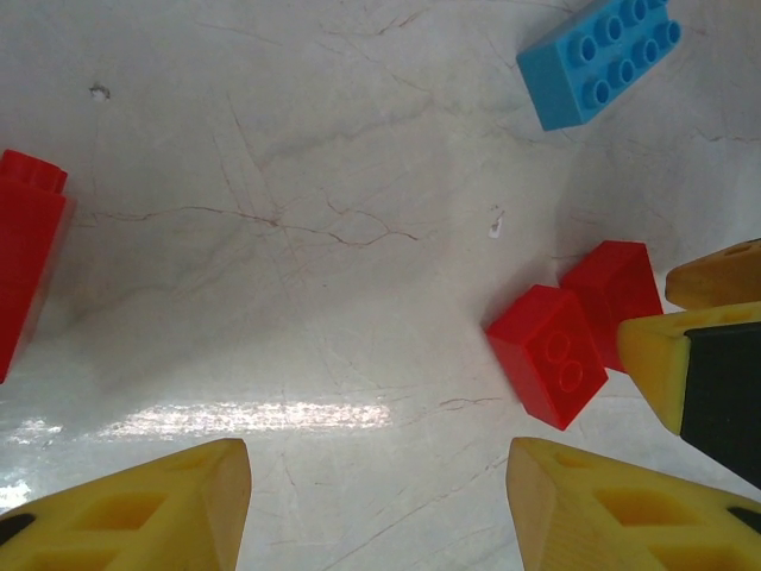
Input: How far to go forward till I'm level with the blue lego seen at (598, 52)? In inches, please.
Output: approx. 4.8 inches
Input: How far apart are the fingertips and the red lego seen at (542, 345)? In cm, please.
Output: approx. 10.3 centimetres
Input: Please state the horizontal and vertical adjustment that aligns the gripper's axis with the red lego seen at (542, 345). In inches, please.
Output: right 2.5 inches / down 0.9 inches
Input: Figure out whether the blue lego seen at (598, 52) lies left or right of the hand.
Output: right
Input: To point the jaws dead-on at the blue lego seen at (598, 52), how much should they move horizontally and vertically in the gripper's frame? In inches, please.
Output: right 3.2 inches / up 3.0 inches
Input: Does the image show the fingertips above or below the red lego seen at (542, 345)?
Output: below
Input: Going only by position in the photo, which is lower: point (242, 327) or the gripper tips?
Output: the gripper tips
